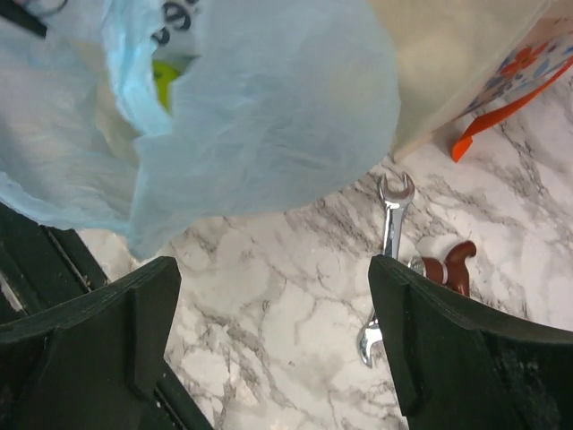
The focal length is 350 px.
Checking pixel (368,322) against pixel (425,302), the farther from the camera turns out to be pixel (368,322).
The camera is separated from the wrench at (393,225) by 42 centimeters.
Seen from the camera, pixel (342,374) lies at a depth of 39 centimeters.
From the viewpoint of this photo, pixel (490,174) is 44 centimeters away.
